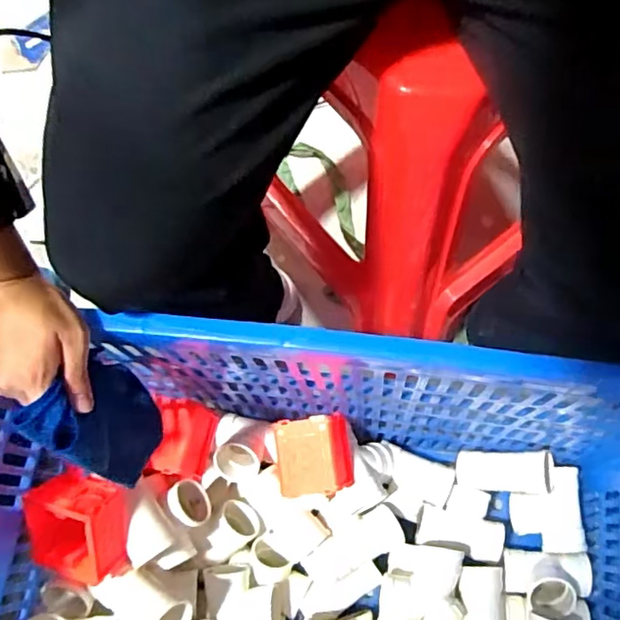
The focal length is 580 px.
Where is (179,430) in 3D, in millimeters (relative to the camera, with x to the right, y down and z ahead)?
(-150, 142, 663)

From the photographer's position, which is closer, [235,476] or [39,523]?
[39,523]

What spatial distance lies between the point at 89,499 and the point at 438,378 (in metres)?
0.356

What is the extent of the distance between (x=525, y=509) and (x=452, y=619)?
7.17 inches

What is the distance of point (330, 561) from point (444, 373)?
1.190 feet

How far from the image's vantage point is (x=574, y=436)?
24.08 inches

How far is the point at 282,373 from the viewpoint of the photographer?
545 millimetres

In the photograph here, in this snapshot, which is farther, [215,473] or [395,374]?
[215,473]

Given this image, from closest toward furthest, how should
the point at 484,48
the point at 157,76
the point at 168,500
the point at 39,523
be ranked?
the point at 157,76 → the point at 484,48 → the point at 39,523 → the point at 168,500

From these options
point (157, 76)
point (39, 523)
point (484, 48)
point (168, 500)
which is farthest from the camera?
point (168, 500)

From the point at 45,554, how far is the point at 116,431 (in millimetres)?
197

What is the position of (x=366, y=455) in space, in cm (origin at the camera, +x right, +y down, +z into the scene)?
(7.1, 18.4, 70.5)

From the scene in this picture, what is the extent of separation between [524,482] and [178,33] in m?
0.614

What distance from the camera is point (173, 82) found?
351mm

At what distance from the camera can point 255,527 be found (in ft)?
2.306

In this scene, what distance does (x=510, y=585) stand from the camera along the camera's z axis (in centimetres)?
67.8

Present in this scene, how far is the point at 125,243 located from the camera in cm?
38.2

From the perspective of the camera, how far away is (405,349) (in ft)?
1.433

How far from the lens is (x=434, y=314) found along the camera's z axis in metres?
0.749

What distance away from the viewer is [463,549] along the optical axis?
0.669 m

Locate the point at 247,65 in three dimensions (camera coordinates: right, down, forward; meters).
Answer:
(-0.036, -0.142, 0.364)

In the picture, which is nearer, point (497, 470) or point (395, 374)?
point (395, 374)

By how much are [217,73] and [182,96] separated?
0.025 m
